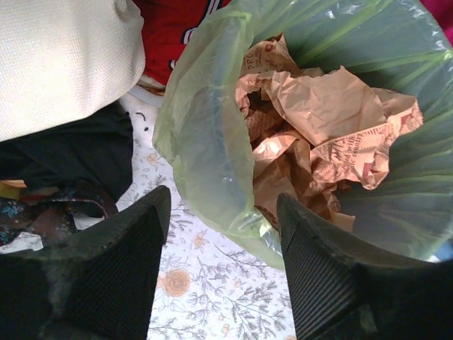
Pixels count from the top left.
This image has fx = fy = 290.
What's the along-axis gap between the gripper tips and the trash bag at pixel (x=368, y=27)? Measure in cm. No need to be exact.
=> roughly 21 cm
Should the jaws be shifted right to match up with the trash bag? Return a boolean.
=> true
